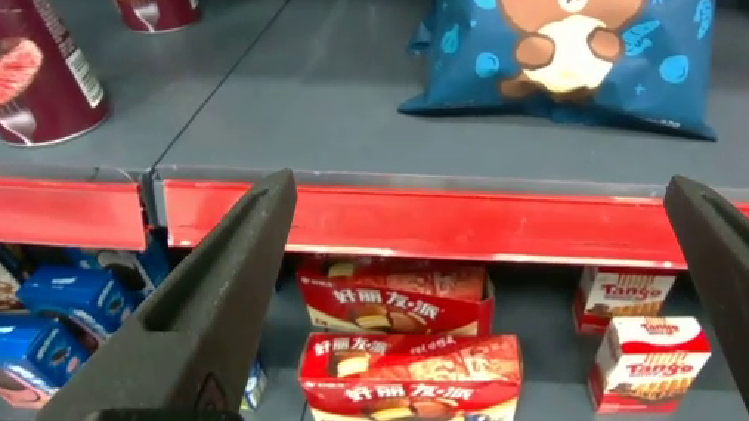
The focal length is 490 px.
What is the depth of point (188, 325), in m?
0.079
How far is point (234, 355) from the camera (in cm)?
8.7
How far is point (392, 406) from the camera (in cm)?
55.5
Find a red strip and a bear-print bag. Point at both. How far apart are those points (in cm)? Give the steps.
Red strip: at (43, 211), depth ≈ 29.0 cm
Bear-print bag: at (562, 37), depth ≈ 27.7 cm
Gap in the image plane ≈ 32.5 cm
Depth gap = 29.0 − 27.7 = 1.3 cm
Straight-line distance = √(gap in the image plane² + depth gap²) = √(32.5² + 1.3²) = 32.5 cm
